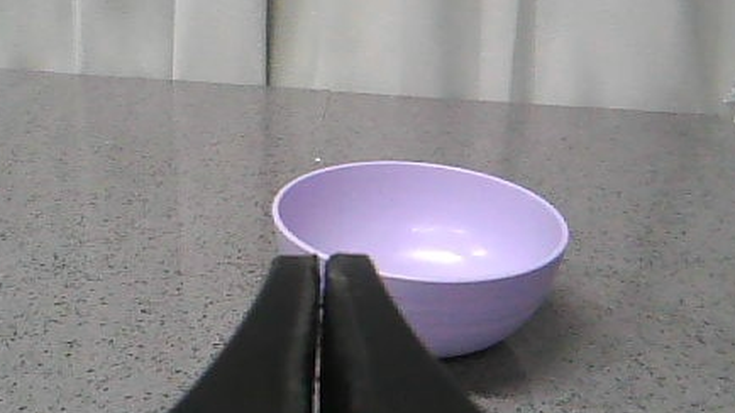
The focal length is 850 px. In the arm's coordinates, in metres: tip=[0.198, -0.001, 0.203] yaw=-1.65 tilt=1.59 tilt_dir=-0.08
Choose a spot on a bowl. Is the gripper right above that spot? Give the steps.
Bowl: pixel (422, 253)
Going straight down, the gripper lands: below the picture
Offset right in the picture ≈ 0.056 m
Offset up in the picture ≈ 0.276 m
Picture right, in the arm's axes = (cos(yaw), sin(yaw)) = (cos(-1.65), sin(-1.65)) = (-0.079, -0.997)
Picture up, in the arm's axes = (-sin(yaw), cos(yaw)) = (0.997, -0.079)
Move = offset right * picture right + offset up * picture up = 0.056 * (-0.079, -0.997) + 0.276 * (0.997, -0.079) = (0.271, -0.078) m
Target = tip + move = (0.198, -0.001) + (0.271, -0.078) = (0.469, -0.079) m
Length of the move = sqrt(0.271^2 + (-0.078)^2) = 0.282 m
Lined up (within 0.02 m)? 0.282 >= 0.02, so no
